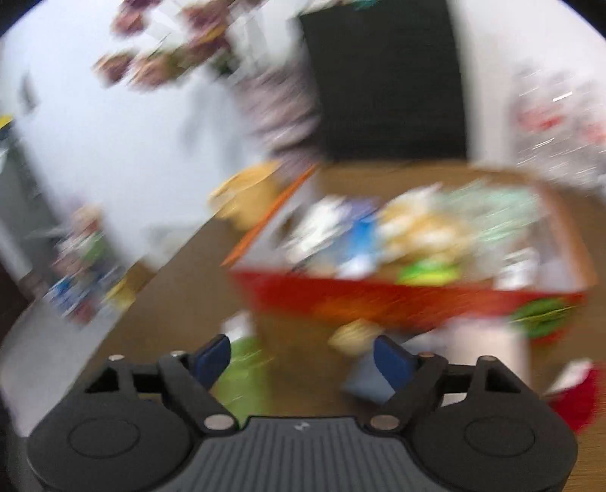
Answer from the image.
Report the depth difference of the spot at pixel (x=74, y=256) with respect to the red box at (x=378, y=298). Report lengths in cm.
107.0 cm.
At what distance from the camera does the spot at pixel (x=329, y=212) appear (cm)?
36.1 cm.
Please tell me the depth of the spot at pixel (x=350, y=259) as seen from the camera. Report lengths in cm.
29.3 cm.
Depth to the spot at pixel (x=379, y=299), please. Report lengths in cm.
21.8 cm.
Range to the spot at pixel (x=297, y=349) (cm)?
26.2 cm.
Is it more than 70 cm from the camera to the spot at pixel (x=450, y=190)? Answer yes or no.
No.
